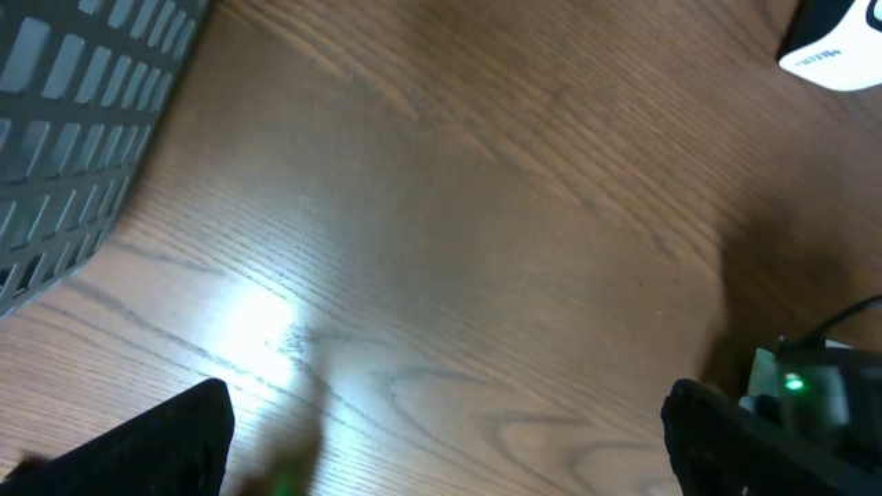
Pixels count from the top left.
The forward offset of the grey slotted basket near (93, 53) from the gripper's fingertips along the gripper's axis is 13.8 centimeters.
The left/right displacement of the grey slotted basket relative to the tool tip is 15.1 centimeters left.
